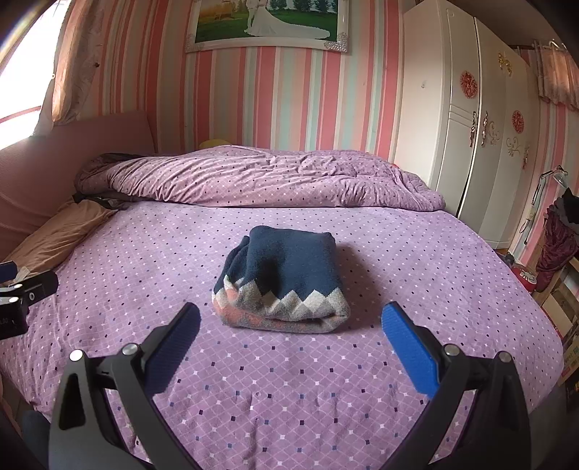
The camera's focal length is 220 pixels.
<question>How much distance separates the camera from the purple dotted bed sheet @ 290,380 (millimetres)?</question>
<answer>328 mm.</answer>
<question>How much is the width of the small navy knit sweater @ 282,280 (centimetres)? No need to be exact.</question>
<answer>26 cm.</answer>
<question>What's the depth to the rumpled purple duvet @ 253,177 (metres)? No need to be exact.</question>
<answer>0.97 m.</answer>
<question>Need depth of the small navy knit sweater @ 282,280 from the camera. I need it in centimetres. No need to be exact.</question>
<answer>46 cm.</answer>
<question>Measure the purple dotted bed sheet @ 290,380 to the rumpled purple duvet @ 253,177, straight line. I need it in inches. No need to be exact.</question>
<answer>33 in.</answer>
